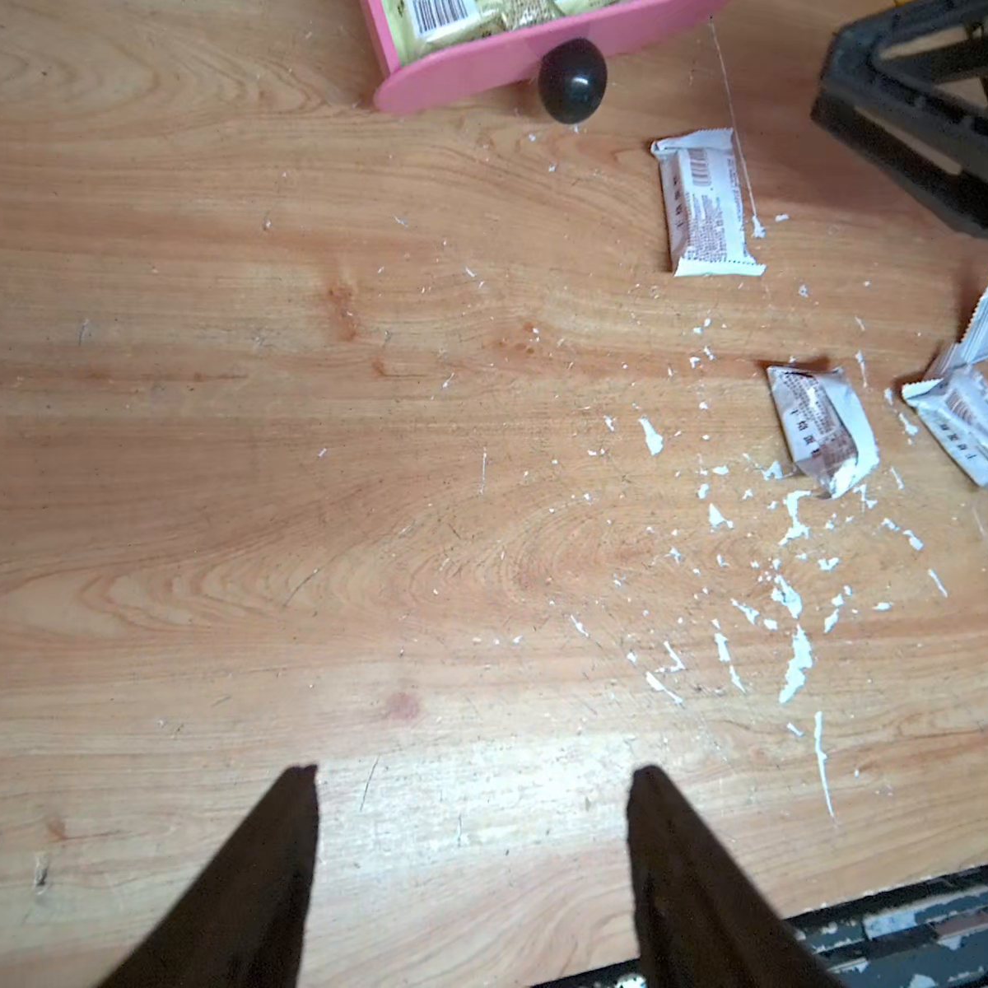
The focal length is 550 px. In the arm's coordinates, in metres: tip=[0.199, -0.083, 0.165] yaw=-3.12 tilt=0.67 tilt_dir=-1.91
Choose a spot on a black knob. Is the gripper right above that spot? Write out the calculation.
Black knob: pixel (575, 63)
Where the gripper would land: (370, 657)
Error right in the picture ≈ 0.077 m
Error up in the picture ≈ 0.240 m
Picture right, in the arm's axes = (cos(yaw), sin(yaw)) = (cos(-3.12), sin(-3.12)) = (-1.000, -0.022)
Picture up, in the arm's axes = (-sin(yaw), cos(yaw)) = (0.022, -1.000)
Move = error right × picture right + error up × picture up = 0.077 × (-1.000, -0.022) + 0.240 × (0.022, -1.000) = (-0.072, -0.242) m
Target = tip + move = (0.199, -0.083) + (-0.072, -0.242) = (0.127, -0.325) m
Length of the move = √((-0.072)² + (-0.242)²) = 0.252 m
Lined up (within 0.02 m)? 0.252 ≥ 0.02, so no
